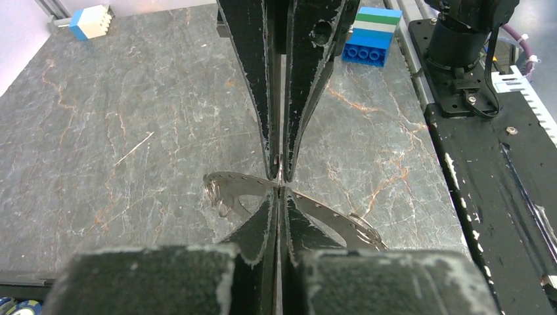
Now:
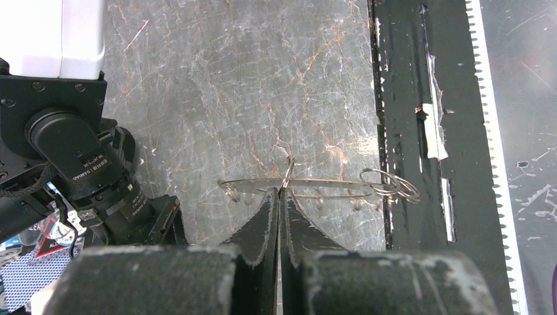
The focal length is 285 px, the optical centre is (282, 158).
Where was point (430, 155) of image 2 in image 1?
out of view
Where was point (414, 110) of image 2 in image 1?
[541, 286]
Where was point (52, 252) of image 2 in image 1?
out of view
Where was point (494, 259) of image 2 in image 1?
out of view
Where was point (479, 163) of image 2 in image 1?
out of view
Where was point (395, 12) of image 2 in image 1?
[469, 149]
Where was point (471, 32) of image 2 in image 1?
out of view
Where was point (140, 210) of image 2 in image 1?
moved
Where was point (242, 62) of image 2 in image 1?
hidden
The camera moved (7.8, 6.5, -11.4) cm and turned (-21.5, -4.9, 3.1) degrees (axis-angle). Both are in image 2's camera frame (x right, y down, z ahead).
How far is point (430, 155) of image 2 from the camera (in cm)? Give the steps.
Same point in image 1: out of view, so can't triangulate
Depth by eye: about 34.0 cm
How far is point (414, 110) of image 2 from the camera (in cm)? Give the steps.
Same point in image 1: (541, 286)
Lens distortion: small
Corrected for the turn = (541, 286) rotated by (21.5, 4.9, -3.1) degrees = (568, 162)
Disparity in x = 568 - 414 = 154 px
Pixels from centre = 568 - 282 = 286 px
Depth = (focal length * move right - pixels from centre * move ahead) / disparity = (285 * 7.8 - 286 * (-11.4)) / 154 = (2223 - (-3260.4)) / 154 = 5483.4 / 154 = 35.6 cm
